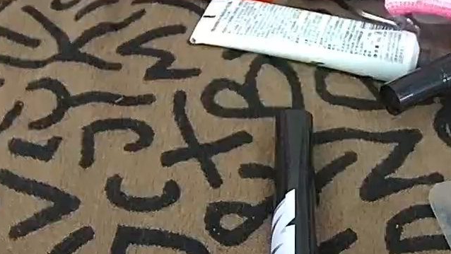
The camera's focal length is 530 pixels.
### What is the distance between the camera and the white tube at (x=368, y=49)?
22.7 cm.

### How long does the white tube at (x=368, y=49) measure from end to end?
10.3 cm.

### Checking: how far is the patterned cover at (x=7, y=117) from my camera right now?
19.1 cm.

### If you stretched a string from the white tube at (x=368, y=49) straight to the patterned cover at (x=7, y=117), how long would it be?
15.6 cm.

